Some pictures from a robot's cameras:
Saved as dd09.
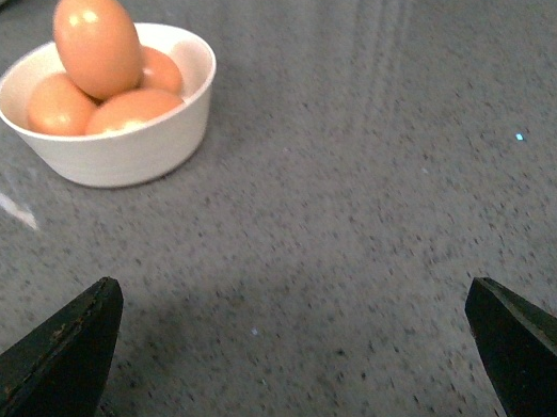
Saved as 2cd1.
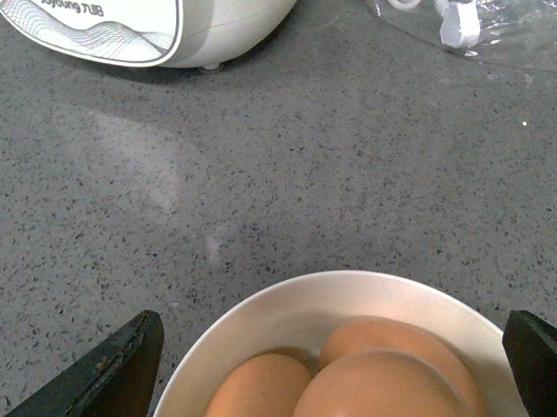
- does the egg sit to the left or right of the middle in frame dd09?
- Left.
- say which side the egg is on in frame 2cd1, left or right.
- Right.
